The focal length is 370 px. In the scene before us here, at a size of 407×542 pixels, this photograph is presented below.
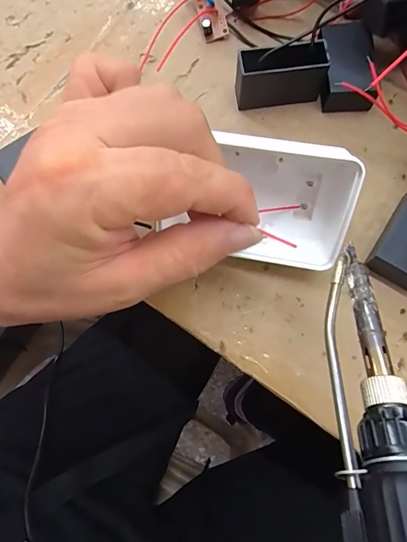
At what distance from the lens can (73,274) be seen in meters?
0.122

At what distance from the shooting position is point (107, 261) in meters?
0.127

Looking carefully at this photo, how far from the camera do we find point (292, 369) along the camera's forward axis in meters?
0.185

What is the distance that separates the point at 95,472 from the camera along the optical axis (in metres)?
0.324

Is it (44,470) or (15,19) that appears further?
(44,470)

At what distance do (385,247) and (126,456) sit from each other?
11.57 inches

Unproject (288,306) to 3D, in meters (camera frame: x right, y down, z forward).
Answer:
(0.045, 0.019, 0.194)

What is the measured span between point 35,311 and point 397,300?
0.571ft

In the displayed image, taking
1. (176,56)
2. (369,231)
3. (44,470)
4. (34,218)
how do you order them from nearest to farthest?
(34,218) < (369,231) < (176,56) < (44,470)

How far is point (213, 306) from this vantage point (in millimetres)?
195

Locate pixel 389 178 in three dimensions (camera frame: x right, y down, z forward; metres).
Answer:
(0.107, -0.053, 0.210)

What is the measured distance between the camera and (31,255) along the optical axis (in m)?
0.115

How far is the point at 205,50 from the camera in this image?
0.234 m

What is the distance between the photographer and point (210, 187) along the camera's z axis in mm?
120

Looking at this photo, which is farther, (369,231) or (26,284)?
(369,231)

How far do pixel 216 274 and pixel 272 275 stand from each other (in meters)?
0.030

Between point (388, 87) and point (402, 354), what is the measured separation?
158 millimetres

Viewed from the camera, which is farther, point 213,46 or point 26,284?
point 213,46

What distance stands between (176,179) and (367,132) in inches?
6.15

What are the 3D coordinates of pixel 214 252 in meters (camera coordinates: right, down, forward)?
(0.004, -0.007, 0.138)

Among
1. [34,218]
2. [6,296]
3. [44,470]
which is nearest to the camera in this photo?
[34,218]

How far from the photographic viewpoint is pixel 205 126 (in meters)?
0.127
